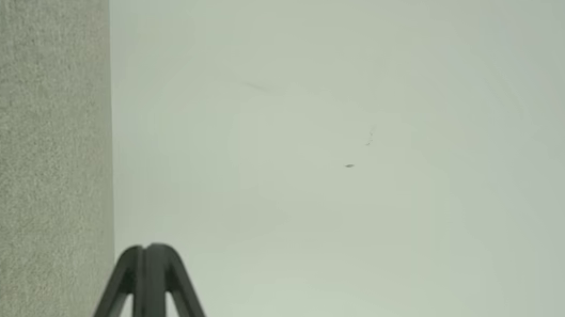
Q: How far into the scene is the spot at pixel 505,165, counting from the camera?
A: 14.5 in
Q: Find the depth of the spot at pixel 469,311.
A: 13.7 in
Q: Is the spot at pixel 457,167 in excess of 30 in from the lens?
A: no
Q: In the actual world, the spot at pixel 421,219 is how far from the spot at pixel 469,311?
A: 2.5 in
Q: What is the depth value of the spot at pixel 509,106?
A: 14.3 in
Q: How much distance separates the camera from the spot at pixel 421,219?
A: 14.6 in
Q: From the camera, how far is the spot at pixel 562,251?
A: 13.8 in
